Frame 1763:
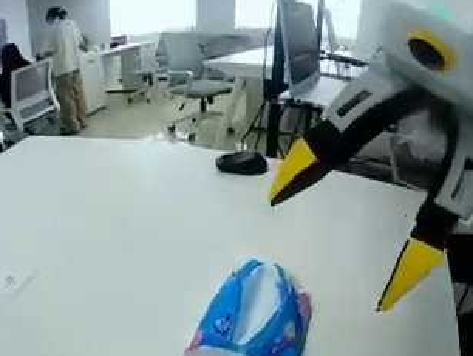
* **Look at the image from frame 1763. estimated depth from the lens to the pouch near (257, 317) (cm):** 27.1
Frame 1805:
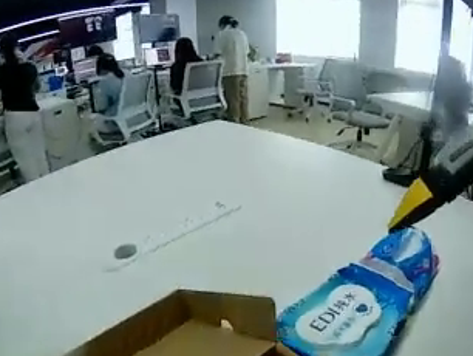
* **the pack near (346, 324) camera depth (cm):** 30.8
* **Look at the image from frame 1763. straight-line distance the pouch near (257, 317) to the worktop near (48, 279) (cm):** 30.4
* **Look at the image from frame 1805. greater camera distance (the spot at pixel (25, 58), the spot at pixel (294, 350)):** spot at pixel (25, 58)
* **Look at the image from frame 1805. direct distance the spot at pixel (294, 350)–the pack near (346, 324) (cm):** 6.8
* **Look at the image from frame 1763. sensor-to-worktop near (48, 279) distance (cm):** 38.4
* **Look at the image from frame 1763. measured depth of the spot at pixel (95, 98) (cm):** 355.1
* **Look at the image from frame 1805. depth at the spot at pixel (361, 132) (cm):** 295.5
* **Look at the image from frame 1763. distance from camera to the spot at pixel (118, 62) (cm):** 400.4
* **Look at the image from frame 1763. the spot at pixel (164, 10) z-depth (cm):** 396.3
